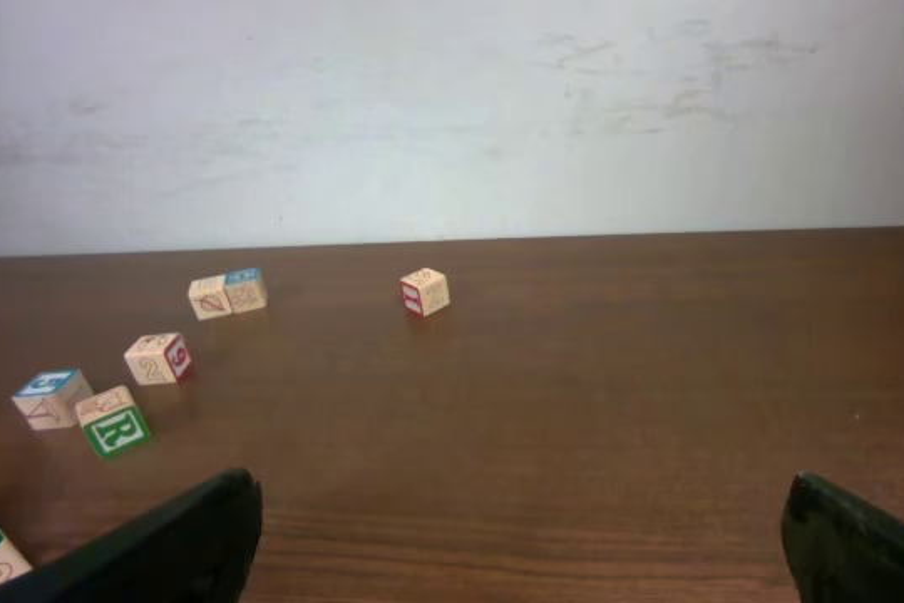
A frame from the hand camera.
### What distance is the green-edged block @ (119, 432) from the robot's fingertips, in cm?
Approximately 38.1 centimetres.

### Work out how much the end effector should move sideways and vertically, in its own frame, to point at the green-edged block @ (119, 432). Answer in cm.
Left 26.9 centimetres; down 16.0 centimetres.

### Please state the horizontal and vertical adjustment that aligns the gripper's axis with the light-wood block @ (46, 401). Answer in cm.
Left 33.3 centimetres; down 15.0 centimetres.

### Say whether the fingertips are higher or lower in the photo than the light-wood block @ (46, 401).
Lower.

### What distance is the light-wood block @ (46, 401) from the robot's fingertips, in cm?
Approximately 43.6 centimetres.

